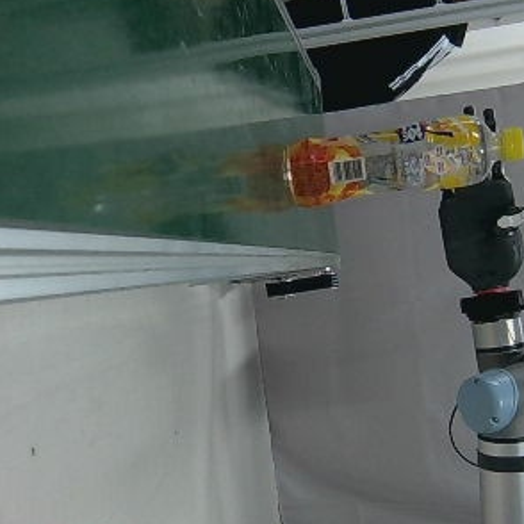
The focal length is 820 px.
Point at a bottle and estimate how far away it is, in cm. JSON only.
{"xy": [448, 154], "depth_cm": 85.3}
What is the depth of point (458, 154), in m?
0.859
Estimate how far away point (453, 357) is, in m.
1.534
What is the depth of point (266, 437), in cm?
157.6
